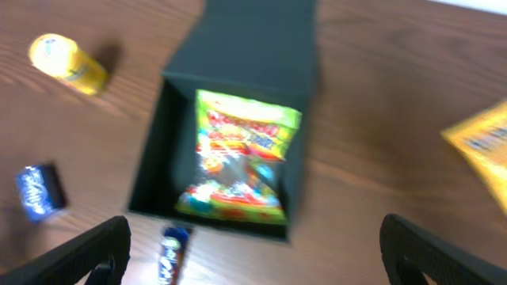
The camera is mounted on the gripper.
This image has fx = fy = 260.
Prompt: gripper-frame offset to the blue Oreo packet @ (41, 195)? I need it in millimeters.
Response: Left by 302 mm, then down by 151 mm, then forward by 226 mm

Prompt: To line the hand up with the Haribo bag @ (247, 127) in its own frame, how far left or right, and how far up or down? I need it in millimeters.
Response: Left by 7 mm, then down by 61 mm

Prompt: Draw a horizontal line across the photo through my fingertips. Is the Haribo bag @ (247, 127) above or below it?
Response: Above

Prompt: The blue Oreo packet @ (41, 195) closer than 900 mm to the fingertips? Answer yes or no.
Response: Yes

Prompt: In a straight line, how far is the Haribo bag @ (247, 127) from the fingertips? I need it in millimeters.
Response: 270 mm

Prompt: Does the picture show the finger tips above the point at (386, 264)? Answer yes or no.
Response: Yes

